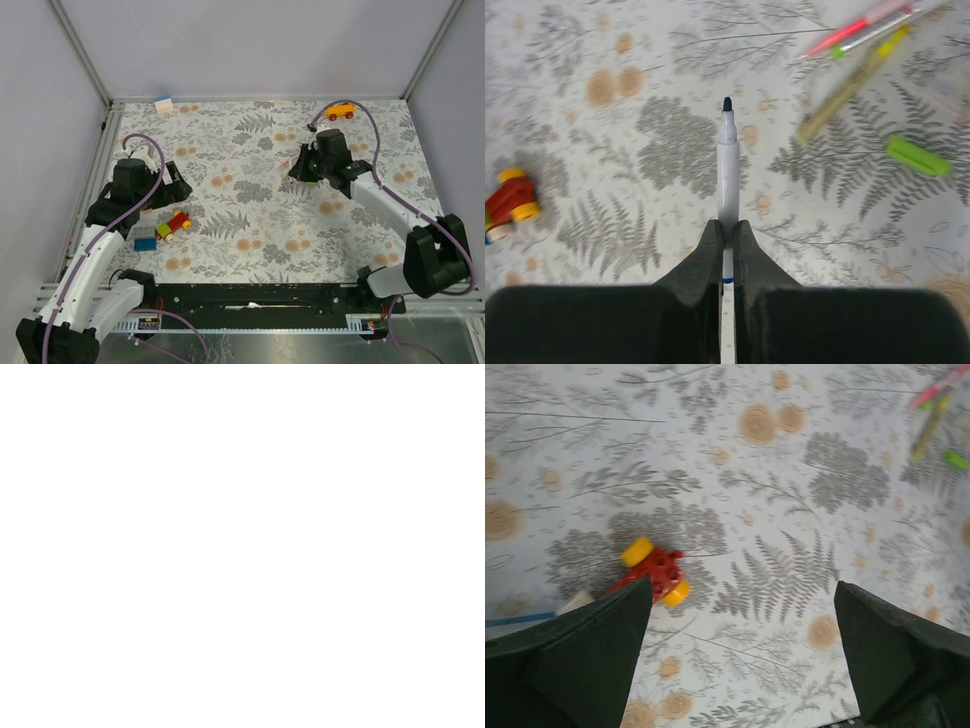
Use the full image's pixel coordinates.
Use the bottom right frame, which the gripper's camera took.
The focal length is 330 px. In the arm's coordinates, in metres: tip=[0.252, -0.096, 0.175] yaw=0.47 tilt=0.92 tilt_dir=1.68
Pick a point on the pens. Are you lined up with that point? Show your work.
Pens: at (930, 425)
Going straight down, the gripper lands at: (675, 566)
Gap right in the picture ≈ 0.335 m
Gap up in the picture ≈ 0.172 m
Picture right, in the arm's axes = (cos(yaw), sin(yaw)) = (cos(0.47), sin(0.47)) = (0.892, 0.453)
Picture up, in the arm's axes = (-sin(yaw), cos(yaw)) = (-0.453, 0.892)
Move = gap right × picture right + gap up × picture up = 0.335 × (0.892, 0.453) + 0.172 × (-0.453, 0.892) = (0.221, 0.305) m
New position = tip + move = (0.252, -0.096) + (0.221, 0.305) = (0.473, 0.209) m
Length of the move = √(0.221² + 0.305²) = 0.377 m
Lined up (within 0.02 m)? 0.377 ≥ 0.02, so no
